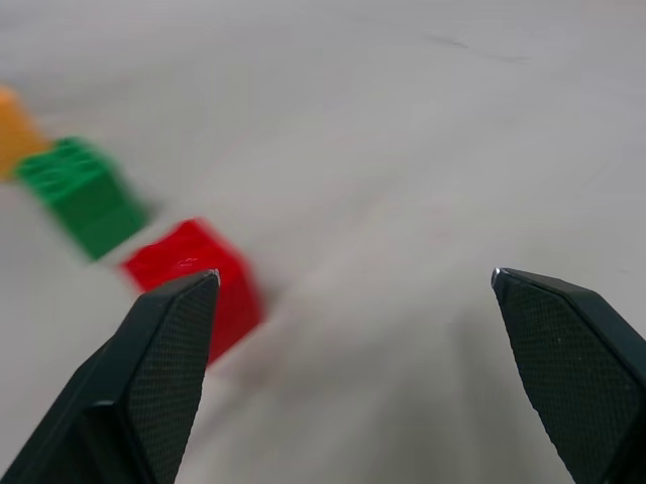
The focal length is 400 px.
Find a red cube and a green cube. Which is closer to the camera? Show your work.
Red cube: at (192, 249), depth ~ 12.6 cm
Green cube: at (75, 180), depth ~ 15.8 cm
Comparison: 12.6 < 15.8
Closer: red cube
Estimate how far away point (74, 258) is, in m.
0.175
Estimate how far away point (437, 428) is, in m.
0.105
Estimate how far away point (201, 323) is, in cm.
8.8
